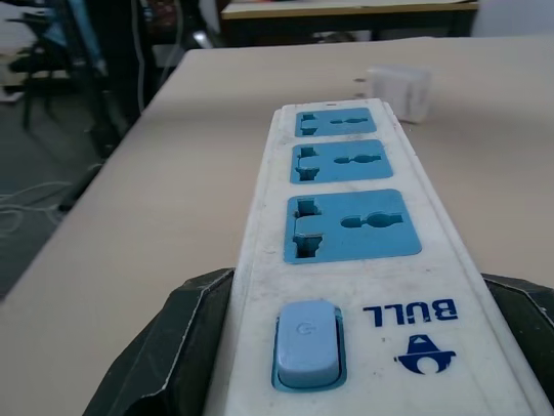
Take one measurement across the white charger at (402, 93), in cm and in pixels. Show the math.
True size ≈ 5.0 cm
Edges: (367, 88), (429, 98)
Size in pixels = sqrt((429 - 367)^2 + (98 - 88)^2) = 63 px
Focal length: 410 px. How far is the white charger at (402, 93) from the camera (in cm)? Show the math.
Distance from the camera = focal length * true size / size in pixels = 410 * 5.0 / 63 = 32.5 cm
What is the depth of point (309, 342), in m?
0.068
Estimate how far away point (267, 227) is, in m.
0.107
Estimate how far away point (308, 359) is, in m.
0.066
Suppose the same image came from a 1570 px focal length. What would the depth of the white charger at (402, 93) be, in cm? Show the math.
Distance from the camera = focal length * true size / size in pixels = 1570 * 5.0 / 63 = 124.6 cm
